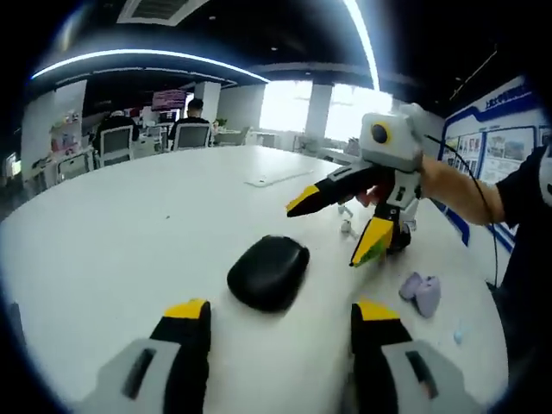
Camera distance of the spot at (350, 112) (cm)? Spell it out.
=> three hundred ninety-four centimetres
Camera distance of the spot at (156, 228) (cm)? Spell it out.
=> twenty centimetres
Camera distance of the spot at (302, 128) (cm)? Spell it out.
=> four hundred sixty-nine centimetres
Camera distance of the spot at (145, 318) (cm)? Spell it out.
=> ten centimetres
Camera distance of the spot at (312, 73) (cm)? Spell it out.
=> three hundred sixty-six centimetres
Camera distance of the spot at (216, 92) (cm)? Spell it out.
=> five hundred two centimetres
